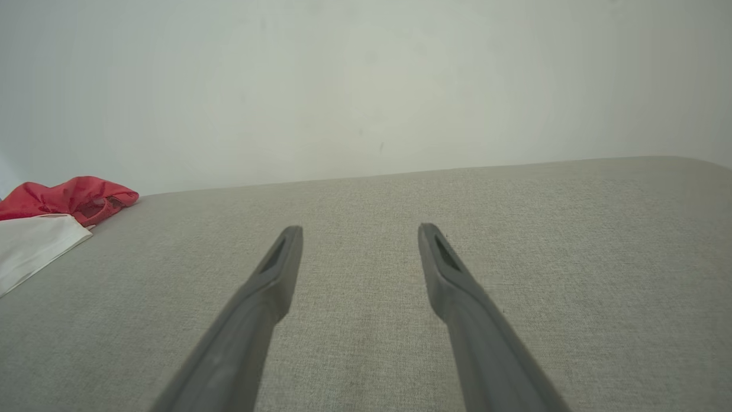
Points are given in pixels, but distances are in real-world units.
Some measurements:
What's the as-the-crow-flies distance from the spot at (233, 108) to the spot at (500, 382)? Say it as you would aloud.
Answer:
Seventy centimetres.
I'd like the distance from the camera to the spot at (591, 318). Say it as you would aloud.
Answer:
Eighteen centimetres.
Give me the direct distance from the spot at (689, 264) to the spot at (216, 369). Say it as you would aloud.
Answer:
Thirty-one centimetres.
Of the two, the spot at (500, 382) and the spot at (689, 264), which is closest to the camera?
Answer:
The spot at (500, 382).
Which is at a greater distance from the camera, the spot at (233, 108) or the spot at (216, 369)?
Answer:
The spot at (233, 108).
